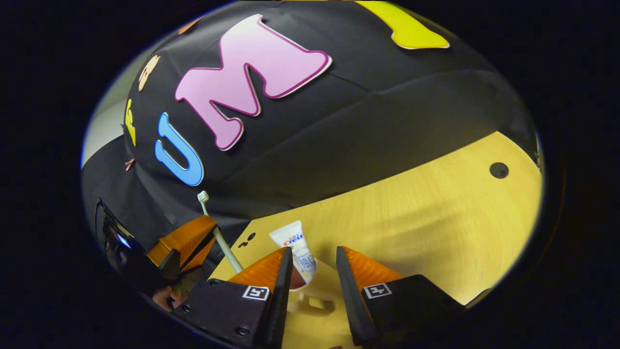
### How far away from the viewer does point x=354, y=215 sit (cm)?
It's roughly 32.9 cm from the lens.

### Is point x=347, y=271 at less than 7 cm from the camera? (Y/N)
N.

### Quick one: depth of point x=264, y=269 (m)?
Its depth is about 0.096 m.

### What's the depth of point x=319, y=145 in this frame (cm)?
32.4 cm from the camera.

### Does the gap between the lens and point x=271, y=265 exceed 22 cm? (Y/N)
N.

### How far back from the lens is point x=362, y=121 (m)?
0.268 m or so.

